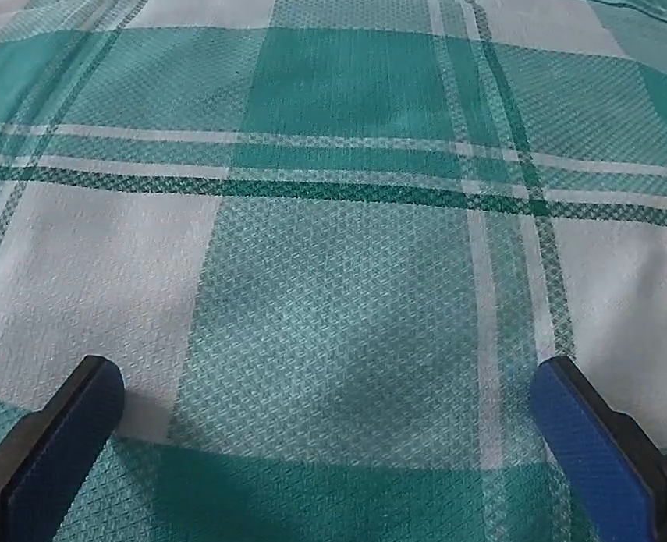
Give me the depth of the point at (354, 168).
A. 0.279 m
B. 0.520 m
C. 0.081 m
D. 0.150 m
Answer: D
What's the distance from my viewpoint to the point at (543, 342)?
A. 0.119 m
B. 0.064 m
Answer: A
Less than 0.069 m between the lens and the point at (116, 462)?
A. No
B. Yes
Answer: A
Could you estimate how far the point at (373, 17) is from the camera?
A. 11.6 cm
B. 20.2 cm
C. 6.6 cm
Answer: B
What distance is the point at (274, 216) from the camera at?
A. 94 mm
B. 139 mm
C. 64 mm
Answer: B
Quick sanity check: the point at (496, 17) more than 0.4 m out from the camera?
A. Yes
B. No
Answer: B
